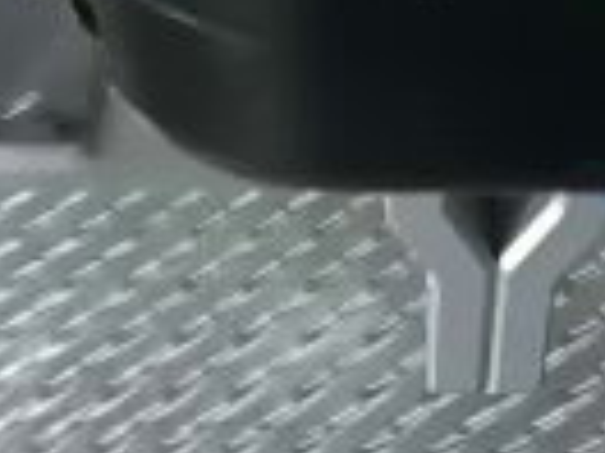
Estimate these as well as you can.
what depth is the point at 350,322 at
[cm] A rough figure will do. About 42 centimetres.
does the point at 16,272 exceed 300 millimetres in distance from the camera yes
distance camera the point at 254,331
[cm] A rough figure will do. Roughly 43 centimetres from the viewpoint.
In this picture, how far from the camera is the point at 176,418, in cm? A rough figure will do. Around 42 centimetres.
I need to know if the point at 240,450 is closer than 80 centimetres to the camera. yes
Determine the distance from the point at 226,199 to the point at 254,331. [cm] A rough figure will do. Around 5 centimetres, point to point.
